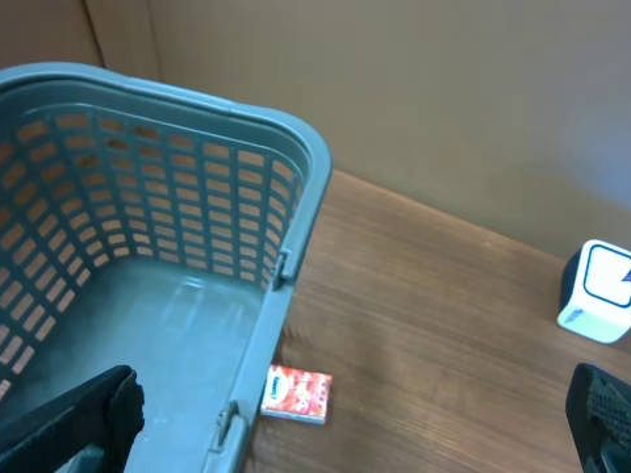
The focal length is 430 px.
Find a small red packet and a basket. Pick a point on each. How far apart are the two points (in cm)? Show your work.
Small red packet: pixel (295, 400), depth ≈ 47.5 cm
Basket: pixel (132, 188), depth ≈ 45.8 cm
Gap across the image ≈ 29.2 cm
Depth gap = 47.5 - 45.8 = 1.7 cm
Total distance = √(gap across the image² + depth gap²) = √(29.2² + 1.7²) = 29.2 cm
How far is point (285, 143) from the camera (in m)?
0.385
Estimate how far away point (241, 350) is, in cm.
50.9
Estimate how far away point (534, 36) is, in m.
0.524
